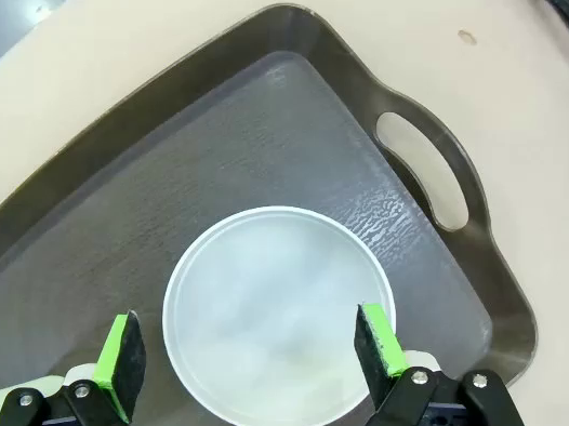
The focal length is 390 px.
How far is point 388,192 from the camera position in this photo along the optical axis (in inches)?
9.46

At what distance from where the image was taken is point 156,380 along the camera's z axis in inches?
9.26

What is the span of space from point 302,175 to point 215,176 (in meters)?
0.055

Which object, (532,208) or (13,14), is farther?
(13,14)

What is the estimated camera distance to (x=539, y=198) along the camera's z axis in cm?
24.0

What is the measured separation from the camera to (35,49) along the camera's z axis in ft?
0.898

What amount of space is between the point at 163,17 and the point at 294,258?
209 mm

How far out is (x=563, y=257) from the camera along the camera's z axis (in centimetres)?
23.5

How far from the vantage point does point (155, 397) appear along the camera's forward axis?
234 mm

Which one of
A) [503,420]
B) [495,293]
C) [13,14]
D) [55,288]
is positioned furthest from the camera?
[13,14]

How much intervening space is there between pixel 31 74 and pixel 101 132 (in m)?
0.120

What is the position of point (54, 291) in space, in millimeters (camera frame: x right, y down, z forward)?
(-165, 57, 245)

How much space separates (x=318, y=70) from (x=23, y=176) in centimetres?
23.8

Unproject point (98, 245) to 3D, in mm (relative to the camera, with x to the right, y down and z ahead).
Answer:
(-126, 23, 247)

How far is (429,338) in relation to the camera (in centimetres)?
23.0

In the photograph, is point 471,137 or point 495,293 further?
point 471,137

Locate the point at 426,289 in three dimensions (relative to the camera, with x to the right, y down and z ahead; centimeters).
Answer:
(9.0, 4.8, 23.3)

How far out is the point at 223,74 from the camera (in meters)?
0.251

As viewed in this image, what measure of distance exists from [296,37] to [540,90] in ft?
0.627

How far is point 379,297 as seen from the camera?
189 millimetres

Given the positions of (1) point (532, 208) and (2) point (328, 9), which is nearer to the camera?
(1) point (532, 208)

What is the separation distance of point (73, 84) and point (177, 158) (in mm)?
116

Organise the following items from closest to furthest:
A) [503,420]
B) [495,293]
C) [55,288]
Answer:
[503,420], [495,293], [55,288]
